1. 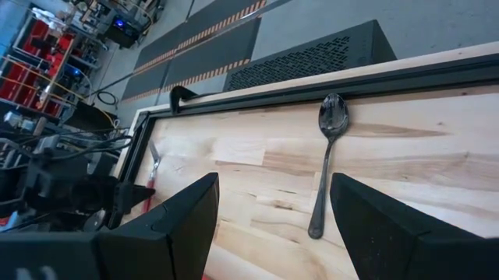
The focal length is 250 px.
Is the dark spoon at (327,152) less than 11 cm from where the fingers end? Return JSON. {"estimate": false}
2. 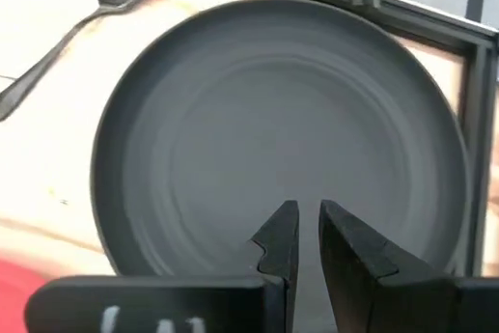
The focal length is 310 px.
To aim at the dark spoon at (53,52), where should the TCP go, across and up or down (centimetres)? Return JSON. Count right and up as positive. {"right_cm": -19.4, "up_cm": 5.1}
